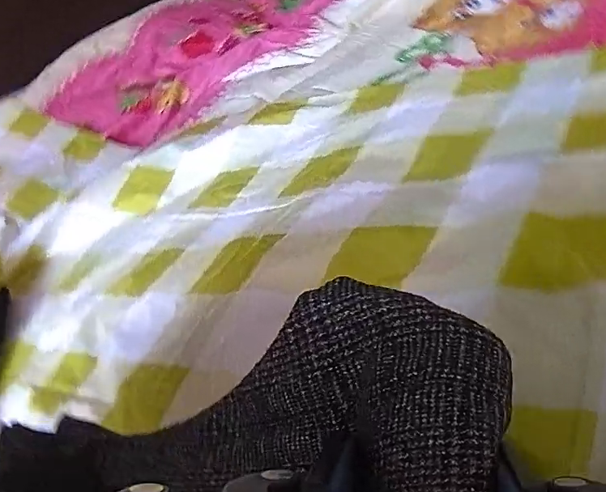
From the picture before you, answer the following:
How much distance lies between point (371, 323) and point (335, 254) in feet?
0.617

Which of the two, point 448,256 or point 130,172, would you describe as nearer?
point 448,256

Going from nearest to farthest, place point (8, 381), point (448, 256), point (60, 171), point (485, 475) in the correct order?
point (485, 475)
point (448, 256)
point (8, 381)
point (60, 171)

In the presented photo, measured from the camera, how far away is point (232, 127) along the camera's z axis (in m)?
0.615

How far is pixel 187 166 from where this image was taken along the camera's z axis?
0.600m

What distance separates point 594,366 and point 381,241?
0.158 m

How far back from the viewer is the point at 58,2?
3.552 ft

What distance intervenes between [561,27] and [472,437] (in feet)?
1.587

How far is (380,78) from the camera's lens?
0.576 meters

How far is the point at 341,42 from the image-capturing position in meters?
0.767

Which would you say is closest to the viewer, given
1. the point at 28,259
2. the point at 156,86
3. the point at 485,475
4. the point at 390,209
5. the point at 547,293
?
the point at 485,475

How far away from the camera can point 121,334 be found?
0.413 metres

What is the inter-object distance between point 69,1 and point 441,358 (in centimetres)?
120.6

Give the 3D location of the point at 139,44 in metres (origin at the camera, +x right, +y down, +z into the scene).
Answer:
(-0.272, -0.326, 0.922)

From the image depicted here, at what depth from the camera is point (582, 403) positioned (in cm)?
19.5

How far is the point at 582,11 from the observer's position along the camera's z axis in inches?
19.85

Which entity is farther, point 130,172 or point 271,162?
point 130,172

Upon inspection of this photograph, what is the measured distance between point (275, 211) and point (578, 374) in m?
0.278

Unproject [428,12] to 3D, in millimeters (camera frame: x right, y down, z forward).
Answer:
(144, -291, 697)

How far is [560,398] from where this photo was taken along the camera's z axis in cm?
20.2

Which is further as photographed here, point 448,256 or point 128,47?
point 128,47

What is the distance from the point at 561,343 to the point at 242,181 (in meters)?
0.360

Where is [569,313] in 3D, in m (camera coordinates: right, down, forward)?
(0.107, 0.026, 0.226)
